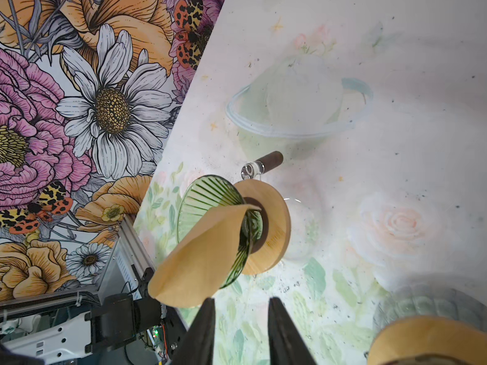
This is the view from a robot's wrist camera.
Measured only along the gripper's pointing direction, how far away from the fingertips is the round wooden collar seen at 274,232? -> 4.3 inches
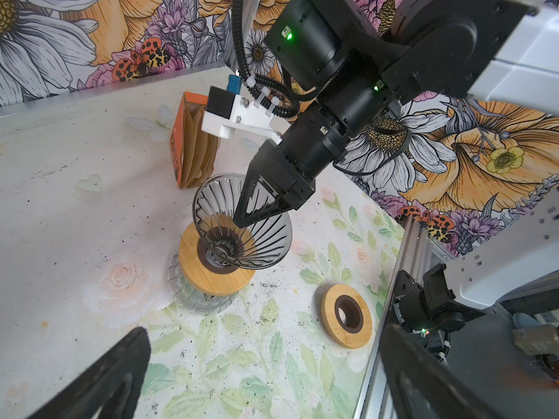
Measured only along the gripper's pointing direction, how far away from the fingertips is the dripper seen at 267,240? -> 7.1 inches
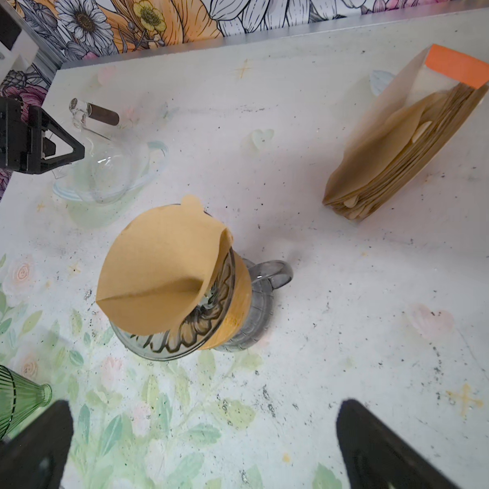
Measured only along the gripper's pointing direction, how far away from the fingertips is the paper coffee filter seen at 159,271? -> 6.0 inches
